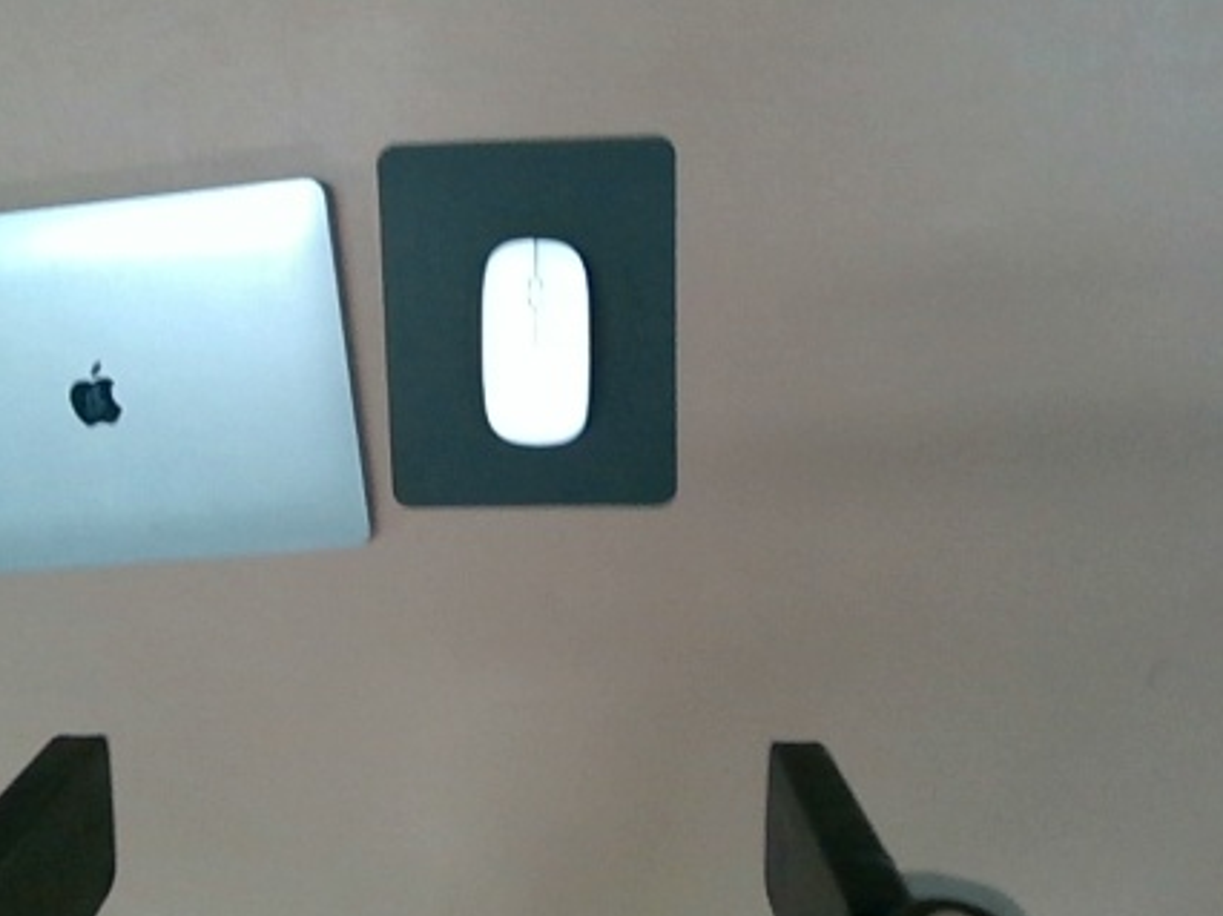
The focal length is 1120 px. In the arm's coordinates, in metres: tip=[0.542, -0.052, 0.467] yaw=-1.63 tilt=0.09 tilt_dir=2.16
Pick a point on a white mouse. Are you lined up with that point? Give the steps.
White mouse: pixel (535, 291)
Where the gripper would land: (548, 374)
Gap right in the image ≈ -0.006 m
Gap up in the image ≈ 0.046 m
Image right, in the arm's axes = (cos(yaw), sin(yaw)) = (cos(-1.63), sin(-1.63)) = (-0.059, -0.998)
Image up, in the arm's axes = (-sin(yaw), cos(yaw)) = (0.998, -0.059)
Move = gap right × image right + gap up × image up = -0.006 × (-0.059, -0.998) + 0.046 × (0.998, -0.059) = (0.046, 0.003) m
Goal = tip + move = (0.542, -0.052) + (0.046, 0.003) = (0.588, -0.049) m
Length of the move = √(0.046² + 0.003²) = 0.046 m
Lined up (within 0.02 m)? 0.046 ≥ 0.02, so no
